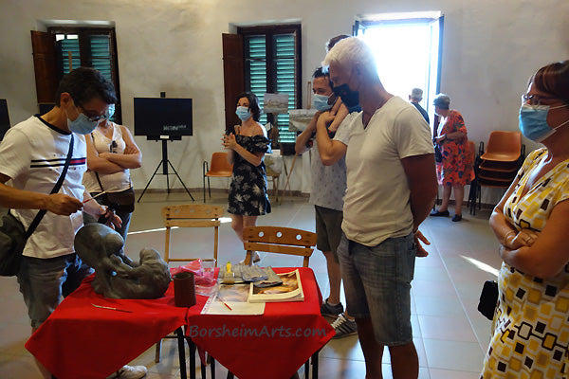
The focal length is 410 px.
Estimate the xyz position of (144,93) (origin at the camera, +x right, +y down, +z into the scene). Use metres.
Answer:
(-2.52, -1.73, 7.41)

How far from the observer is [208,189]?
777 centimetres

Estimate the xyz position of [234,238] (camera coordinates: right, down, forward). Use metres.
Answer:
(-0.59, 0.58, 4.91)

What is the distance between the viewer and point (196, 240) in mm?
4828

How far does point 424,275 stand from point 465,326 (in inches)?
36.9

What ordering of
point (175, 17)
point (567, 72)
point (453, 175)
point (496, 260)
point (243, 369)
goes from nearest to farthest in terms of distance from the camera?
point (567, 72) → point (243, 369) → point (496, 260) → point (453, 175) → point (175, 17)

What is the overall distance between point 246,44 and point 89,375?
258 inches

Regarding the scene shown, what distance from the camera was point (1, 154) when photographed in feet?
5.39

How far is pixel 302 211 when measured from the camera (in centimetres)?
617

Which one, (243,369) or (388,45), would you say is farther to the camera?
(388,45)

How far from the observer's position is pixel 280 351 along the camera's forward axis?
1.55 m

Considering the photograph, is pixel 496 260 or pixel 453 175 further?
pixel 453 175

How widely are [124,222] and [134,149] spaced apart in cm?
52

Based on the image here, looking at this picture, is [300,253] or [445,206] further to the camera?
[445,206]

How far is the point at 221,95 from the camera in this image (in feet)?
24.0

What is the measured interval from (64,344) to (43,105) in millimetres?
6764

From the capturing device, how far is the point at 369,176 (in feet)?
5.33

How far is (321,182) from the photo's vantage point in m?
2.60

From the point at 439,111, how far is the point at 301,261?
10.1ft

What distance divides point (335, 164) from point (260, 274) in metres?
0.95

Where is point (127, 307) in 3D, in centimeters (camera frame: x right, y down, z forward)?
(-62, 47, 162)

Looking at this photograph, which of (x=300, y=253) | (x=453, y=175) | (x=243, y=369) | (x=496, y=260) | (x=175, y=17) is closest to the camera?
(x=243, y=369)

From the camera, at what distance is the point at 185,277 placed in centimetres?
165
